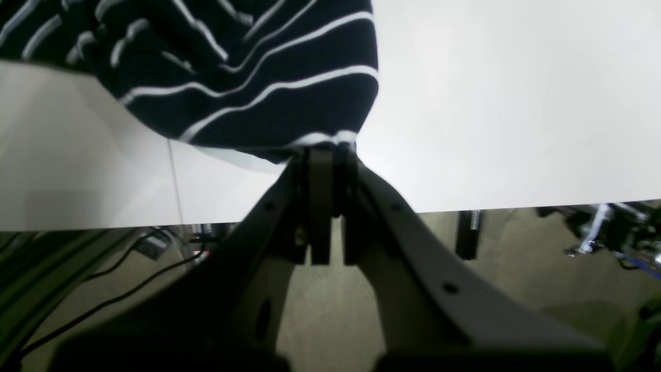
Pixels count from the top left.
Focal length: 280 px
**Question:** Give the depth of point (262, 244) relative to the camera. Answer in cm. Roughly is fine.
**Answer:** 7 cm.

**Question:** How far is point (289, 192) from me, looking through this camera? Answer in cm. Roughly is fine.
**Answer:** 9 cm.

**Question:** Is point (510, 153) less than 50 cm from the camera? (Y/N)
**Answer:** Y.

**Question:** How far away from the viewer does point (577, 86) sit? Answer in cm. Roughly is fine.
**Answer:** 25 cm.

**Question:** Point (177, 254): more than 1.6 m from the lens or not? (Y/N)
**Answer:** N.

